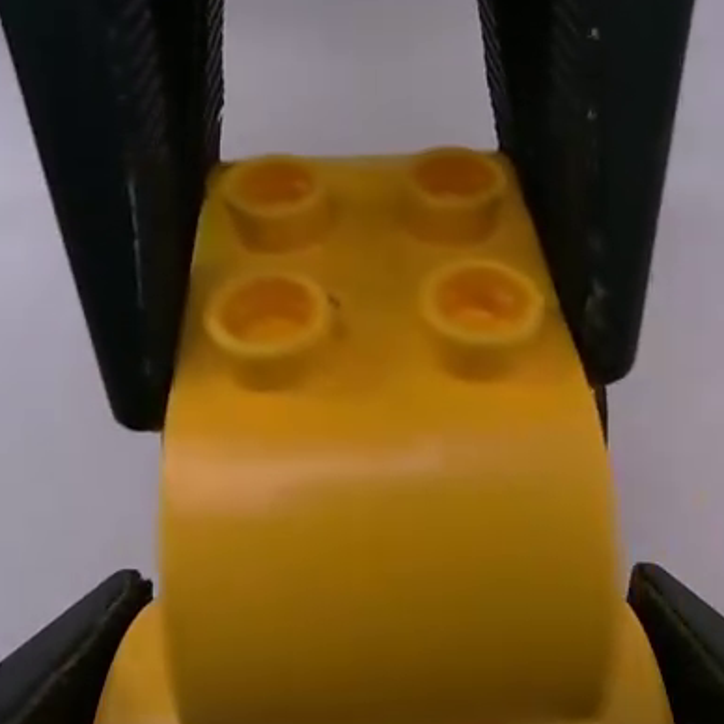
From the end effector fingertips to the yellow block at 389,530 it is 1.8in.
